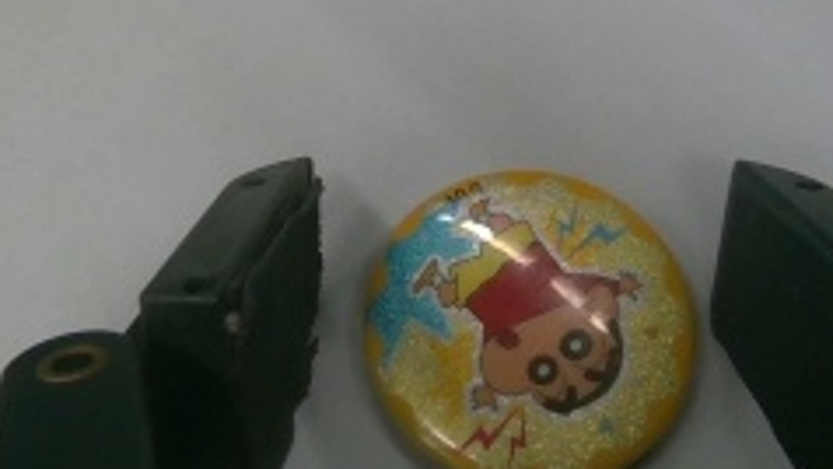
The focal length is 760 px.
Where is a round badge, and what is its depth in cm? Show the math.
Location: (530, 327)
Edges: (365, 330), (694, 330)
Apparent size = 694 − 365 = 329 px
Physical size ≈ 4.5 cm
Depth = focal length × physical size / apparent size = 760 × 4.5 / 329 = 10.4 cm
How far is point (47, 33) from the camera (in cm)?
13.0
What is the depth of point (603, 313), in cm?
10.4
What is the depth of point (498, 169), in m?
0.119
